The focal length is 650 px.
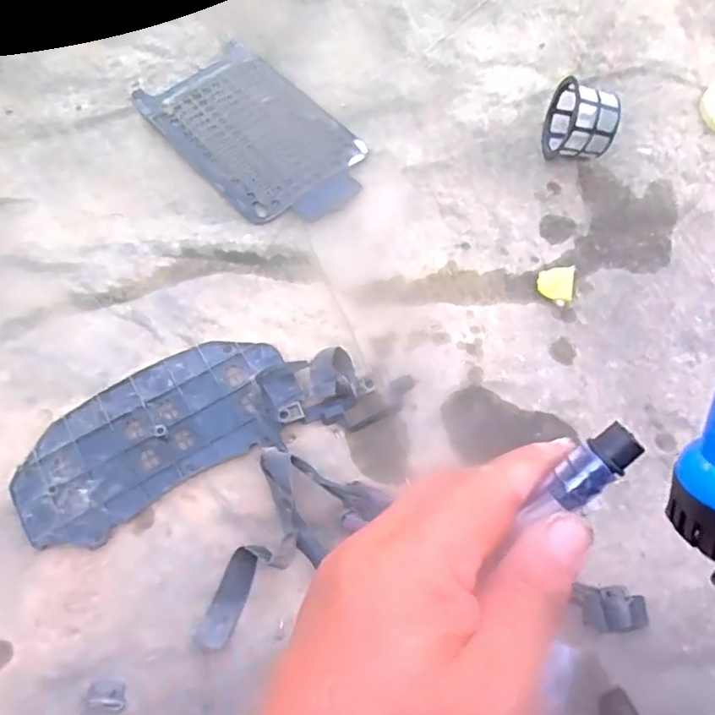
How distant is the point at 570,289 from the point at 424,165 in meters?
0.292

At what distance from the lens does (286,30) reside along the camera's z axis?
1.112 metres

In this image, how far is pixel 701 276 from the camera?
886 mm

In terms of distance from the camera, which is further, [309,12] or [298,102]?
[309,12]

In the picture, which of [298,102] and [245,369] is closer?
[245,369]

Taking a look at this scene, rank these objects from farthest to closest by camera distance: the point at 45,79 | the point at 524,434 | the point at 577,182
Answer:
the point at 45,79, the point at 577,182, the point at 524,434

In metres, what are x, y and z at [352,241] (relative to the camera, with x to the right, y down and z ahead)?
(-0.007, -0.166, 0.920)

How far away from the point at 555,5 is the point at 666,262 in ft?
1.814

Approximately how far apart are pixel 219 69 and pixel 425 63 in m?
0.344

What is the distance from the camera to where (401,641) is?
0.179 metres

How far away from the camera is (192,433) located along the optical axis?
2.601 ft

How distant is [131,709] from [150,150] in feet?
2.486

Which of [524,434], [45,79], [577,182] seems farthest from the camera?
[45,79]

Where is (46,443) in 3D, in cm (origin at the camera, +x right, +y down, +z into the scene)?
(-37.8, 10.4, 78.4)

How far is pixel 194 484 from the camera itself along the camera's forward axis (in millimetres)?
765

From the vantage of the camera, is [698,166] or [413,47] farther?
[413,47]

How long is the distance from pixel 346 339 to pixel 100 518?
368mm

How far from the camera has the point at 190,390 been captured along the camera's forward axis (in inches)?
32.14

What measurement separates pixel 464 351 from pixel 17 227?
2.165 feet

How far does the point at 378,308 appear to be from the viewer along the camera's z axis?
87.4 centimetres

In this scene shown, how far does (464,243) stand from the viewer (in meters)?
0.917

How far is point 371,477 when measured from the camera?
76.9cm

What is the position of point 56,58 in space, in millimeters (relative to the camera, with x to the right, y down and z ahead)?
(-511, -506, 1094)
